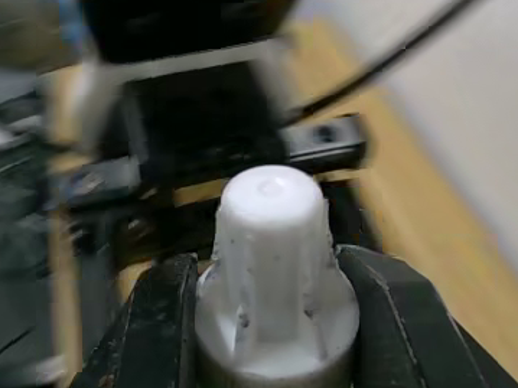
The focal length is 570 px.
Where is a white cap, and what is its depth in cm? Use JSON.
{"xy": [276, 315], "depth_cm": 7.7}
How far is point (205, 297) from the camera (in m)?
0.084
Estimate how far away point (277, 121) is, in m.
0.143
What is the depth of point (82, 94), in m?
0.151
